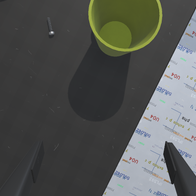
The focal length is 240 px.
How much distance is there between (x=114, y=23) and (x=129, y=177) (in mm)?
885

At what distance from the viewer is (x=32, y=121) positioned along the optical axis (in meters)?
0.37

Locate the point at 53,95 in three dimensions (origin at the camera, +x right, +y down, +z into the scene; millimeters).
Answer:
(-67, -4, 372)

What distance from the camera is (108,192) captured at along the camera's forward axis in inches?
43.56

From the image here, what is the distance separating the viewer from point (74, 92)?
1.225ft

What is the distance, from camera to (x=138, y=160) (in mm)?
1109

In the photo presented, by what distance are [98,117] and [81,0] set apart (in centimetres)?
17.9

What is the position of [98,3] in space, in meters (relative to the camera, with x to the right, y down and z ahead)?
(0.001, -0.110, 0.285)

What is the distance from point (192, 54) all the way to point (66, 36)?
2.913 feet

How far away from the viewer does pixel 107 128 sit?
37.6 cm

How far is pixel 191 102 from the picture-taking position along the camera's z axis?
1113 mm

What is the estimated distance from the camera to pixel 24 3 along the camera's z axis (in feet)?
1.21

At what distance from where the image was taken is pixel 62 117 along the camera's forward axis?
1.225 ft

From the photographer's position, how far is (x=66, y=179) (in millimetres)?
375

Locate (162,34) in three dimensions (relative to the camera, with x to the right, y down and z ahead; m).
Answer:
(0.100, -0.098, 0.376)
